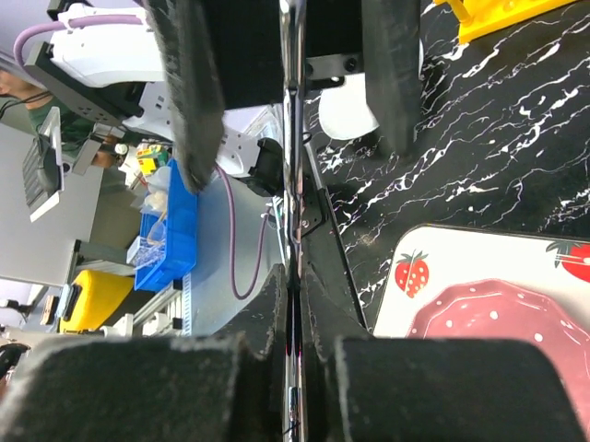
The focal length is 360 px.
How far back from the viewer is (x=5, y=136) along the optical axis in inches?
81.10

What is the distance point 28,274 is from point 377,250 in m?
2.184

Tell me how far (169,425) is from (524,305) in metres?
0.414

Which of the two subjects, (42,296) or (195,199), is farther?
(42,296)

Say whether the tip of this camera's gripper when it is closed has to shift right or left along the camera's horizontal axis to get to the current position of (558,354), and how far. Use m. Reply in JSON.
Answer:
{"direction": "right", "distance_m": 0.243}

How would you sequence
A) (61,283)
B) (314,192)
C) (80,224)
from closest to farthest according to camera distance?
(314,192), (61,283), (80,224)

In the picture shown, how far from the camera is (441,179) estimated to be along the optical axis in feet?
1.612

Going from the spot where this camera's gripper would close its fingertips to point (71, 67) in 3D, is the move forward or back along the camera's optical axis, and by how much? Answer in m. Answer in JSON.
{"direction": "forward", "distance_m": 0.192}

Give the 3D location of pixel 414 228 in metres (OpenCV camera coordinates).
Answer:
(0.154, 0.005, 0.480)

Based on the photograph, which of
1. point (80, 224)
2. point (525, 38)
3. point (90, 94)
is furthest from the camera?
point (80, 224)

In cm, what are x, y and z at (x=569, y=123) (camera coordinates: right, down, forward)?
(30.0, -11.2, 39.6)

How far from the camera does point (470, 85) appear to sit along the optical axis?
1.643 feet

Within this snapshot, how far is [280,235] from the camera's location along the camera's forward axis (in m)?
0.709

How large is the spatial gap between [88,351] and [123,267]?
2662mm

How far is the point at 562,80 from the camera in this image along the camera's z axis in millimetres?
414

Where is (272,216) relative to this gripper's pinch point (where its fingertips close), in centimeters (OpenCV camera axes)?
(-5.2, -3.6, 59.9)

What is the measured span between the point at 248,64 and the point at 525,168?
0.386 metres

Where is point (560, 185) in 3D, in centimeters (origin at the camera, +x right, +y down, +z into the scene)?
(28.2, -4.2, 38.3)

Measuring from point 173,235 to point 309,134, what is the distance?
1.451ft

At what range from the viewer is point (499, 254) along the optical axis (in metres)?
0.401

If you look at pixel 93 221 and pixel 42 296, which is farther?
pixel 42 296

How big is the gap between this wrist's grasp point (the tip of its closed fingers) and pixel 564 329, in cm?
31.8

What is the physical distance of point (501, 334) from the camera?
37.0 centimetres

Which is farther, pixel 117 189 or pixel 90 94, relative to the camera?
pixel 117 189

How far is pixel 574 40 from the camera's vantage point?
417 mm

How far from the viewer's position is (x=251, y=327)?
0.083 m

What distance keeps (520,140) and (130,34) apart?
0.434 m
